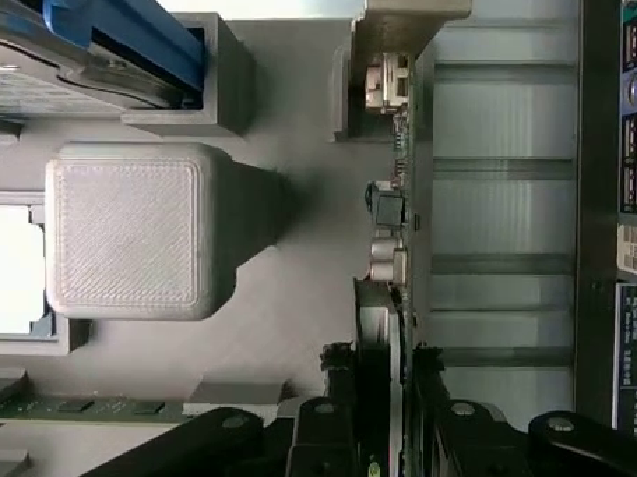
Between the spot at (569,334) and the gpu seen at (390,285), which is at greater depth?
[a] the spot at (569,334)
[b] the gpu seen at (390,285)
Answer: [a] the spot at (569,334)
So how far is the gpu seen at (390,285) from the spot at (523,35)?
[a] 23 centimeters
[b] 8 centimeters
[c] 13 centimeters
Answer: [c] 13 centimeters
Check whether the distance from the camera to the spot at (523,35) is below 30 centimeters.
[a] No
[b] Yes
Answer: [b] Yes
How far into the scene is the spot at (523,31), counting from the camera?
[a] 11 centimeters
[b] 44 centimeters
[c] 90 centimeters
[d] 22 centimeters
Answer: [d] 22 centimeters
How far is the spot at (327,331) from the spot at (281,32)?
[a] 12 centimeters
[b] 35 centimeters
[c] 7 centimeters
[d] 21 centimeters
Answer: [a] 12 centimeters
